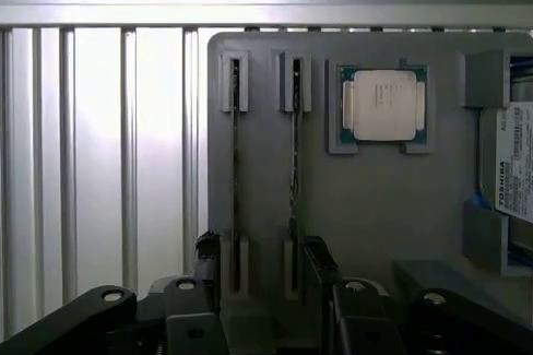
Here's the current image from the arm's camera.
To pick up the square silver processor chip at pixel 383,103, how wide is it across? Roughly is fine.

5 centimeters

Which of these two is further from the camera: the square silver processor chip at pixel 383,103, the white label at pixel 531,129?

the square silver processor chip

